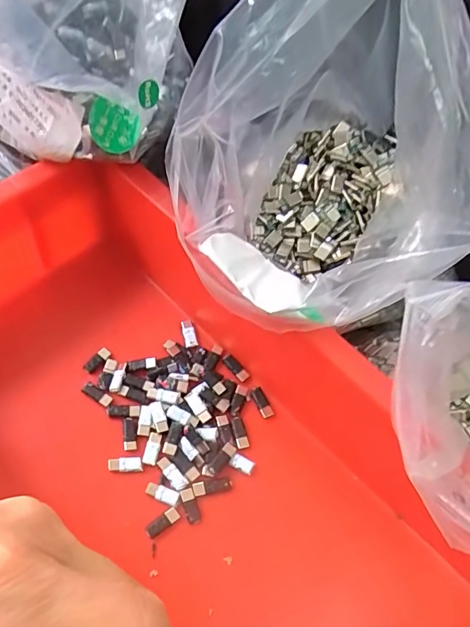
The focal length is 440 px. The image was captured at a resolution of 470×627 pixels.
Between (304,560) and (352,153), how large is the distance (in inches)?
9.95

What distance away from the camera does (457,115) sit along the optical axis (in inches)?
7.62

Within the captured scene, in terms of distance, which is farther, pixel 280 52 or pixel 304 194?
pixel 304 194

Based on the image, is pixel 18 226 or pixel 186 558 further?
pixel 18 226

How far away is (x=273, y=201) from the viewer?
303mm

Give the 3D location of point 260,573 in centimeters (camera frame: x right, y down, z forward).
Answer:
(1.5, 15.4, 24.7)

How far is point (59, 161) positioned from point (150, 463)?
0.654ft

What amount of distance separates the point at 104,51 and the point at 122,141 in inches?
3.57

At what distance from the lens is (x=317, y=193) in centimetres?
30.5

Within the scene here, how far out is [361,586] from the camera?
0.253 m

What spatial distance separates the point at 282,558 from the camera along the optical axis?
25.4 centimetres

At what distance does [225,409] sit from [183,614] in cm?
12.6

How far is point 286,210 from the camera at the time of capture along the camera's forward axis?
0.302 metres

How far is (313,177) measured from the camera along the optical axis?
30.6 centimetres

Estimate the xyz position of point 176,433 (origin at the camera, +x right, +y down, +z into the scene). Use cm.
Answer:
(-3.8, 7.8, 27.6)

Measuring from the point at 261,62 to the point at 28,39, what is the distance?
15.6 centimetres

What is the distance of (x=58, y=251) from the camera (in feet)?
1.069

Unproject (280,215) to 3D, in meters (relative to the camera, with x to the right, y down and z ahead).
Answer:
(0.026, -0.060, 0.302)

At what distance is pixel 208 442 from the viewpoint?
11.02 inches

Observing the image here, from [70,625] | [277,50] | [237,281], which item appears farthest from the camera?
[237,281]

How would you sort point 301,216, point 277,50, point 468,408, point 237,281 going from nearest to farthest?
point 277,50 → point 237,281 → point 468,408 → point 301,216

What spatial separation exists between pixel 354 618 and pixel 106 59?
0.381 meters
